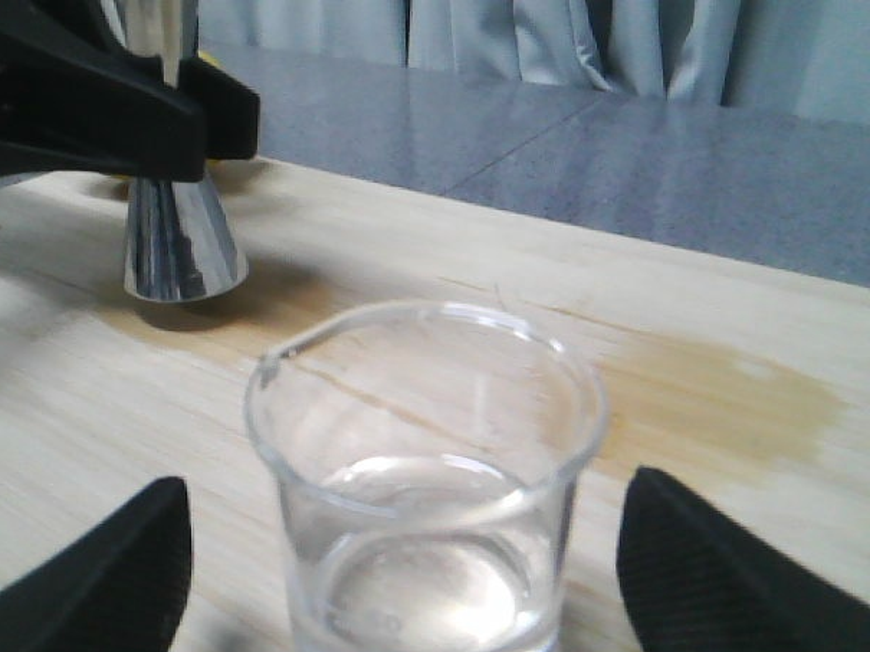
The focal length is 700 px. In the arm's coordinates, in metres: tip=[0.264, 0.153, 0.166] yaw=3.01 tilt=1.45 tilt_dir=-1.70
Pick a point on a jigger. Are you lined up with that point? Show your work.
Jigger: pixel (184, 258)
Spot straight below the gripper: (424, 641)
Gap right in the picture ~ -0.070 m
Gap up in the picture ~ 0.115 m
Picture right, in the arm's axes = (cos(yaw), sin(yaw)) = (cos(3.01), sin(3.01)) = (-0.991, 0.131)
Picture up, in the arm's axes = (-sin(yaw), cos(yaw)) = (-0.131, -0.991)
Move = gap right * picture right + gap up * picture up = -0.070 * (-0.991, 0.131) + 0.115 * (-0.131, -0.991) = (0.054, -0.123) m
Goal = tip + move = (0.264, 0.153) + (0.054, -0.123) = (0.318, 0.030) m
Distance to move = sqrt(0.054**2 + (-0.123)**2) = 0.134 m
Lined up (within 0.02 m)? 0.134 >= 0.02, so no
